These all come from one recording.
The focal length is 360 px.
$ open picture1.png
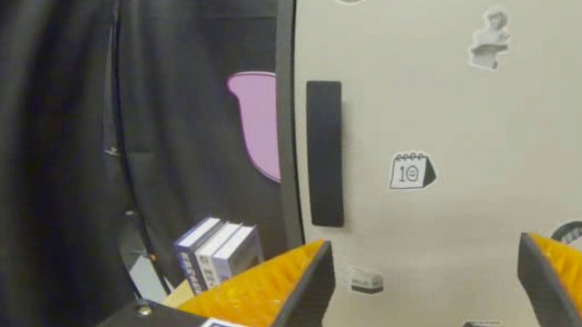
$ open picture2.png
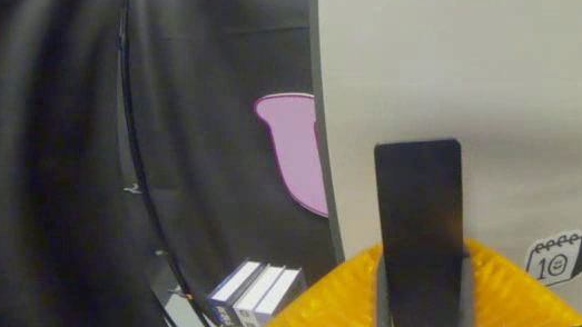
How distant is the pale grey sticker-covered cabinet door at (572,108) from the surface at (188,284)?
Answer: Roughly 90.1 cm
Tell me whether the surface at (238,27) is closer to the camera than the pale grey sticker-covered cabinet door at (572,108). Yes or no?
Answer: No
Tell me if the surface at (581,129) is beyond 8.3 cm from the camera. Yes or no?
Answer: Yes
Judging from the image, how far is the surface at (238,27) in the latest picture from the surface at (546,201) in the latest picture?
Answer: Roughly 63.7 cm
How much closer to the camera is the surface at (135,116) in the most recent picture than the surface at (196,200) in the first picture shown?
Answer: 13.2 cm
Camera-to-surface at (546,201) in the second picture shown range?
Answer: Roughly 14.3 cm
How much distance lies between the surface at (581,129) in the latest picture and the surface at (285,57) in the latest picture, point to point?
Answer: Roughly 55.9 cm
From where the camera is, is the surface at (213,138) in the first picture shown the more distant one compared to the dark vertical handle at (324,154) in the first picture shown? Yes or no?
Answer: Yes
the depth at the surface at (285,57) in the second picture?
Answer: Roughly 63.0 cm
